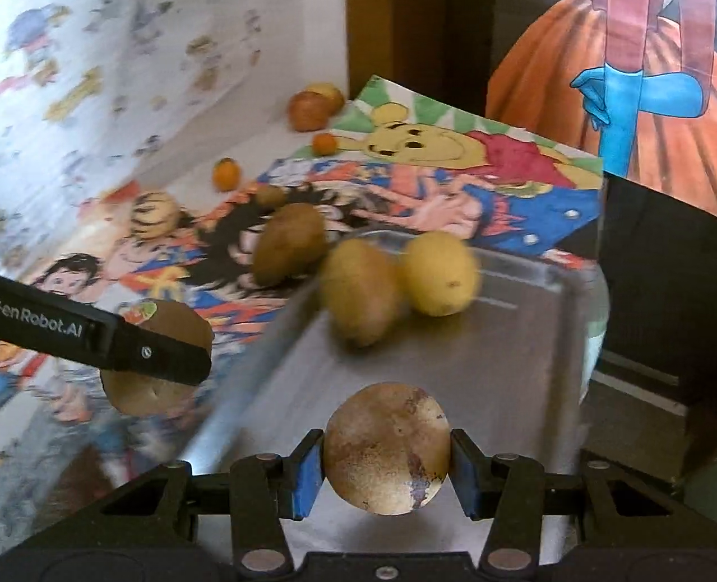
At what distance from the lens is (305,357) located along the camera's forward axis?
0.27m

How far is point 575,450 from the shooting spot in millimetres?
190

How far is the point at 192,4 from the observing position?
14.92 inches

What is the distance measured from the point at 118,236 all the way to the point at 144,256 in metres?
0.07

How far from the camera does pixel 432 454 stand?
0.381 ft

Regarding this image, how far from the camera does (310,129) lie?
582 mm

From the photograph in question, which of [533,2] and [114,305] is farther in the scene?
[533,2]

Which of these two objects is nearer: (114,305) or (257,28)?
(114,305)

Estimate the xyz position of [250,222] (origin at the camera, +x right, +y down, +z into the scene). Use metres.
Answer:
(-0.106, -0.068, 0.401)

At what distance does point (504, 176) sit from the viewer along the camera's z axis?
1.481 feet

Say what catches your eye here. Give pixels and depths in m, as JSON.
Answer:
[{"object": "dark wooden cabinet", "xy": [691, 300], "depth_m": 0.731}, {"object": "striped yellow fruit", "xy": [154, 213], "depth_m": 0.366}, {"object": "round mottled brown fruit", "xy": [387, 448], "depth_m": 0.115}]

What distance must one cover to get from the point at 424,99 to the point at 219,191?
348mm

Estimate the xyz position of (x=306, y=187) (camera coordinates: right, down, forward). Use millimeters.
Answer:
(-57, -113, 449)

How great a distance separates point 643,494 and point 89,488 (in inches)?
10.15

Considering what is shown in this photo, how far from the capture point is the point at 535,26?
1.968ft

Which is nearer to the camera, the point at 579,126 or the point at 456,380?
the point at 456,380

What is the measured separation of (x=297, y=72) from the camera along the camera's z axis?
61.8cm

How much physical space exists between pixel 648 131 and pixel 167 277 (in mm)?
795
